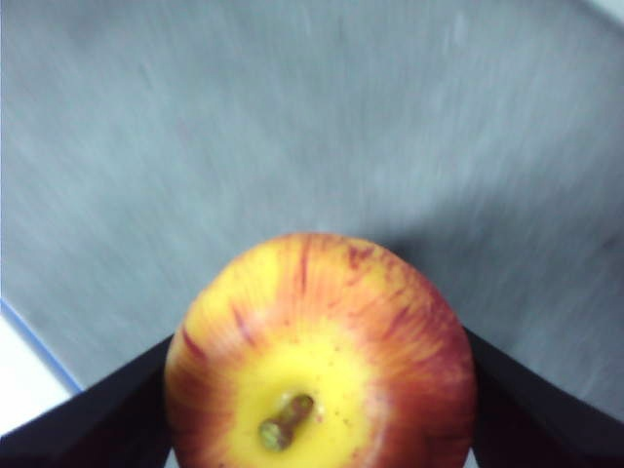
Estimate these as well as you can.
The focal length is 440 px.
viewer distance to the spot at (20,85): 27.0cm
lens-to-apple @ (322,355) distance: 8.2cm
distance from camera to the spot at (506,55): 24.4cm
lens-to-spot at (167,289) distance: 24.6cm
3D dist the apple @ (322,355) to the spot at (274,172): 17.8cm
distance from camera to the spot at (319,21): 25.6cm
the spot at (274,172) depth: 24.8cm
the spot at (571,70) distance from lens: 23.9cm
